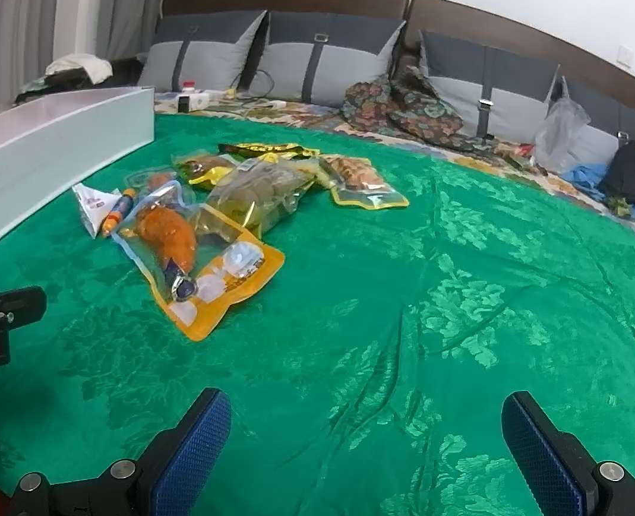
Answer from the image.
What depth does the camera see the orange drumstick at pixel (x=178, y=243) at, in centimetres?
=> About 28.6 centimeters
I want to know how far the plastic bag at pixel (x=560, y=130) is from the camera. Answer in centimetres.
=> About 111.0 centimeters
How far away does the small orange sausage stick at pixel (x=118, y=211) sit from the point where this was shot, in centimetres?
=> About 34.0 centimeters
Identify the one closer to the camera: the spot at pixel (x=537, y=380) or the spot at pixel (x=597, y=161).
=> The spot at pixel (x=537, y=380)
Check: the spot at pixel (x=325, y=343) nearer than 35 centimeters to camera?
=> Yes
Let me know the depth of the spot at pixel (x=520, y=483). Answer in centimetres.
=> About 15.5 centimeters
